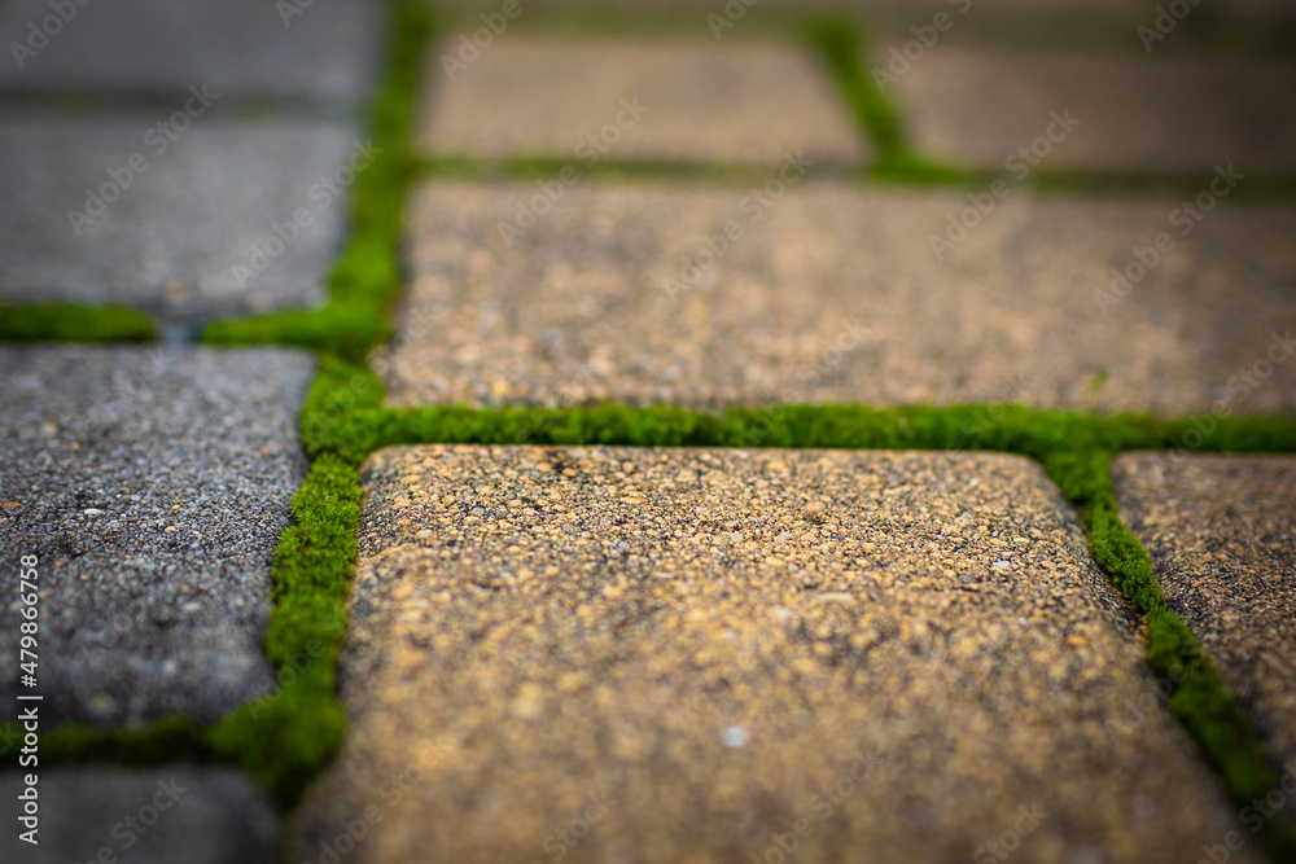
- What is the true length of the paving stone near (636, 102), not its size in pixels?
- The estimate for the length of the paving stone near (636, 102) is 15.5 cm.
